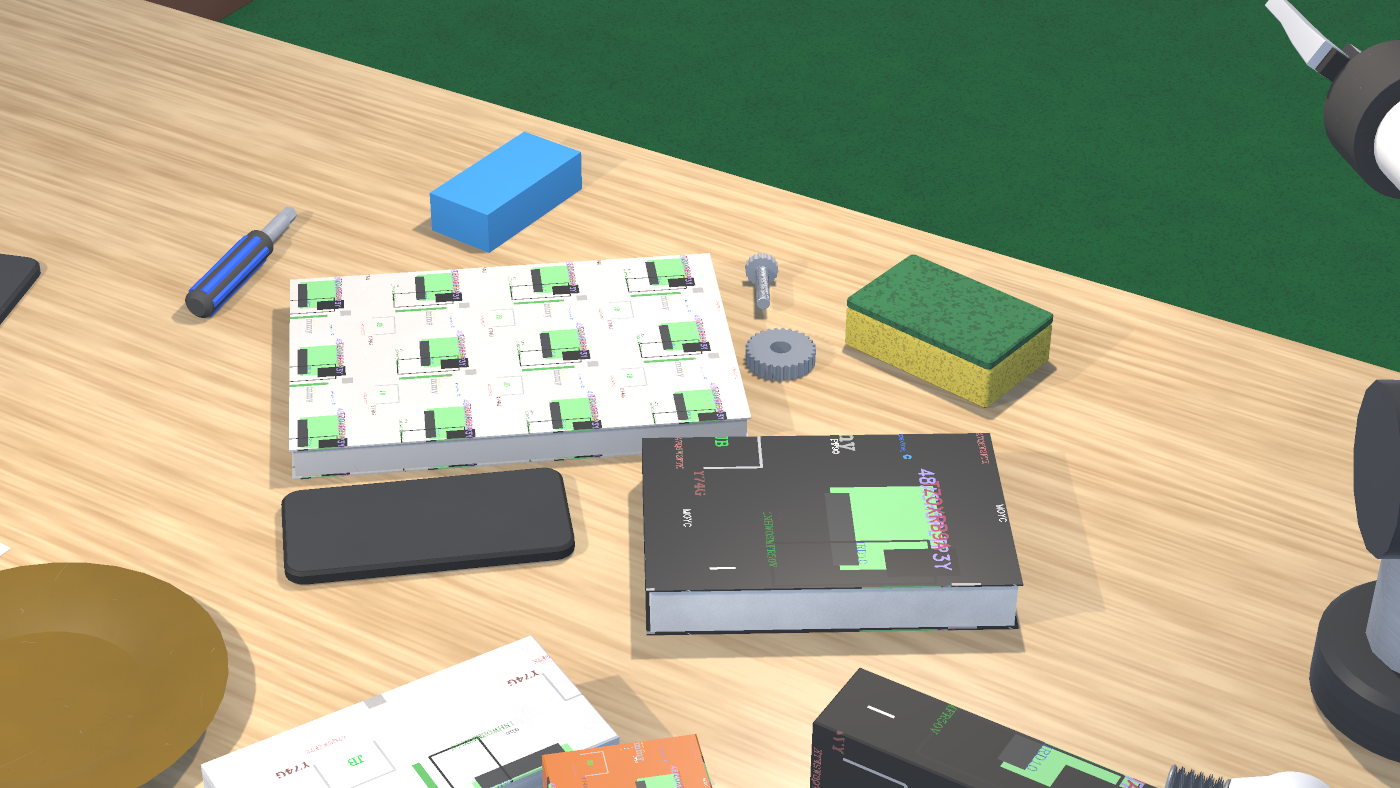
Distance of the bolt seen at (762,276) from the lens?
1.43 meters
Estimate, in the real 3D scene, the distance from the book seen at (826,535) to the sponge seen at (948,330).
0.19 meters
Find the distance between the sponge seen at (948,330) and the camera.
1.35 meters
